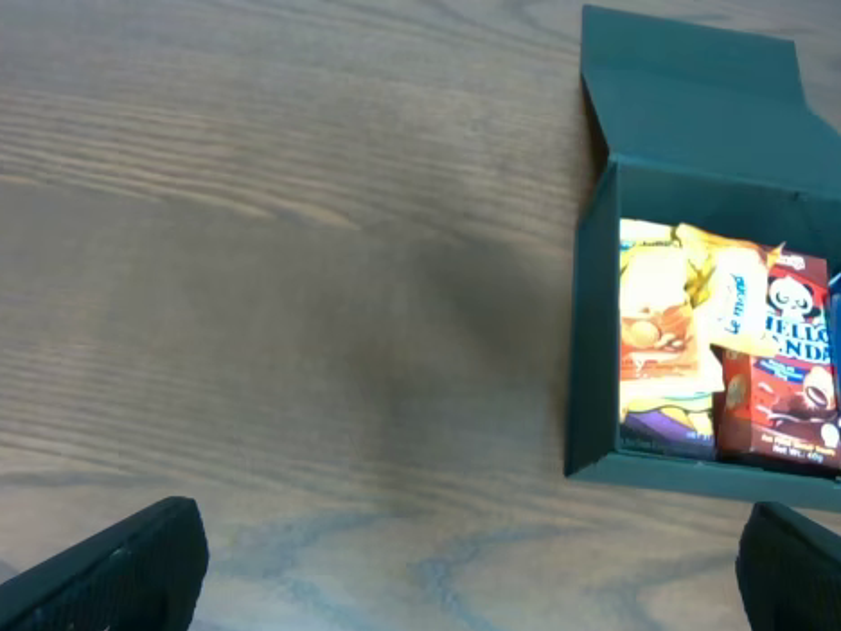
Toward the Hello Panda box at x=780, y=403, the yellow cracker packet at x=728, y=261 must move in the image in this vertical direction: down.
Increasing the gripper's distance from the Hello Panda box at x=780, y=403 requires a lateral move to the left.
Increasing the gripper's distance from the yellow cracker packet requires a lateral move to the left.
